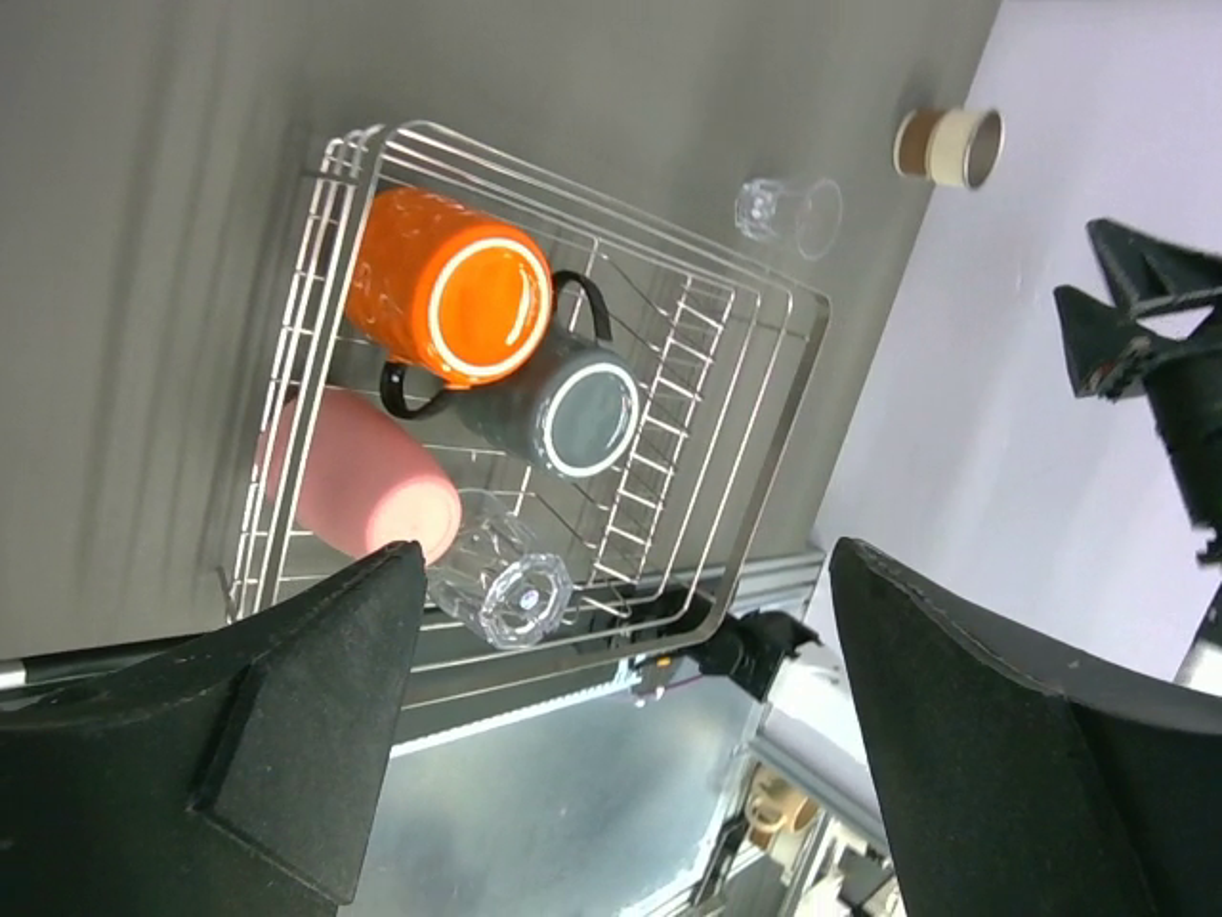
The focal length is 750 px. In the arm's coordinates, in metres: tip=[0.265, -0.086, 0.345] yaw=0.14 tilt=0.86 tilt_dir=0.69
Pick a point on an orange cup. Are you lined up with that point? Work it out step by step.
Orange cup: at (451, 285)
Where the gripper would land if lowered straight down: (159, 289)
Error right in the picture: about 0.097 m
Error up in the picture: about 0.002 m
Picture right, in the arm's axes = (cos(yaw), sin(yaw)) = (cos(0.14), sin(0.14)) = (0.990, 0.140)
Picture up, in the arm's axes = (-sin(yaw), cos(yaw)) = (-0.140, 0.990)
Move = error right * picture right + error up * picture up = 0.097 * (0.990, 0.140) + 0.002 * (-0.140, 0.990) = (0.096, 0.016) m
Target = tip + move = (0.265, -0.086) + (0.096, 0.016) = (0.361, -0.070) m
Distance to move = sqrt(0.096^2 + 0.016^2) = 0.097 m
Lined up (within 0.02 m)? 0.097 >= 0.02, so no
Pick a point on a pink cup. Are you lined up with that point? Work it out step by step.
Pink cup: at (375, 488)
Where the gripper would land if lowered straight down: (159, 289)
Error right in the picture: about 0.041 m
Error up in the picture: about -0.082 m
Picture right, in the arm's axes = (cos(yaw), sin(yaw)) = (cos(0.14), sin(0.14)) = (0.990, 0.140)
Picture up, in the arm's axes = (-sin(yaw), cos(yaw)) = (-0.140, 0.990)
Move = error right * picture right + error up * picture up = 0.041 * (0.990, 0.140) + (-0.082) * (-0.140, 0.990) = (0.052, -0.075) m
Target = tip + move = (0.265, -0.086) + (0.052, -0.075) = (0.317, -0.161) m
Distance to move = sqrt(0.052^2 + (-0.075)^2) = 0.091 m
Lined up (within 0.02 m)? 0.091 >= 0.02, so no
